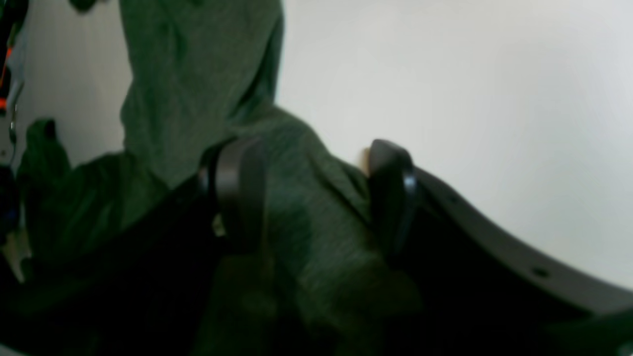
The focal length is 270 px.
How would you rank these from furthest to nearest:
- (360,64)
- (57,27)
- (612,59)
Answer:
(57,27) > (360,64) > (612,59)

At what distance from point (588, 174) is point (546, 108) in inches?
1.00

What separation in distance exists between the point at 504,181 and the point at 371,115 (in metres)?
0.058

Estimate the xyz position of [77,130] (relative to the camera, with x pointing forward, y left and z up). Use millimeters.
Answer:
(248, 221, 44)

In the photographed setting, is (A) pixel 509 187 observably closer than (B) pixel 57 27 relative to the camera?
Yes

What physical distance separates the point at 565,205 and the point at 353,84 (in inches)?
3.61

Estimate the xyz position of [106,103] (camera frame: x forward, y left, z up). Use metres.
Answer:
(0.229, 0.180, 0.064)

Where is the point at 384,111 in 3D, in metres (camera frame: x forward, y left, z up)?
(0.118, -0.029, 0.029)

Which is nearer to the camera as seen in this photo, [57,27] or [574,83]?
[574,83]

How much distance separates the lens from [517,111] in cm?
9.6

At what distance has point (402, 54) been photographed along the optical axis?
11.3 centimetres

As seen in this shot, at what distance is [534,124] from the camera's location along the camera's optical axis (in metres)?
0.094

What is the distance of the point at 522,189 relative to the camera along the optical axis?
97 mm

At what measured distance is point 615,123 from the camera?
0.084 m

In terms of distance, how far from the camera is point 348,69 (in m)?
0.124

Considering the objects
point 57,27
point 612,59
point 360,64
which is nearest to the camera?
point 612,59

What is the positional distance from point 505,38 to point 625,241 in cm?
7.8

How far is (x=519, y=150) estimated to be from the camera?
3.81 inches

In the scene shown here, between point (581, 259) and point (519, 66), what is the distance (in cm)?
7.0

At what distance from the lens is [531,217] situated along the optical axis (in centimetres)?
9.6

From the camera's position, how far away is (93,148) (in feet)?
0.759

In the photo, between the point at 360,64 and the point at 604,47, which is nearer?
the point at 604,47

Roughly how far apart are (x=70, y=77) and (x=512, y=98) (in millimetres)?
355
